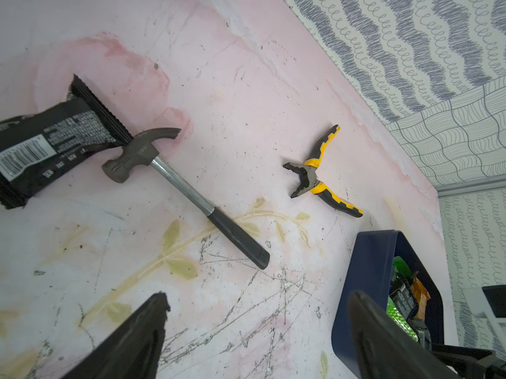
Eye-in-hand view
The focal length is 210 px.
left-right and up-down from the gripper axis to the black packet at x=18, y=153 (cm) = left 13.5, up 4.9
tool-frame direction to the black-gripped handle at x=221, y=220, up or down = down
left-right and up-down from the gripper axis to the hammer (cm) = left 9.1, up 3.3
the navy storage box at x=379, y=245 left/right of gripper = right
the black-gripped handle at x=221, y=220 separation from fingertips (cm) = 11.1
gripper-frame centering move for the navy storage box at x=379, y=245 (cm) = right 17.7, down 12.7
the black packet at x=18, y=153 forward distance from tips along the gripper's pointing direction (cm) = 5.2
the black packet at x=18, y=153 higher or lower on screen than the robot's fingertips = higher
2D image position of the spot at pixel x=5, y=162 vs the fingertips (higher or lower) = higher
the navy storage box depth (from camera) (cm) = 31.0
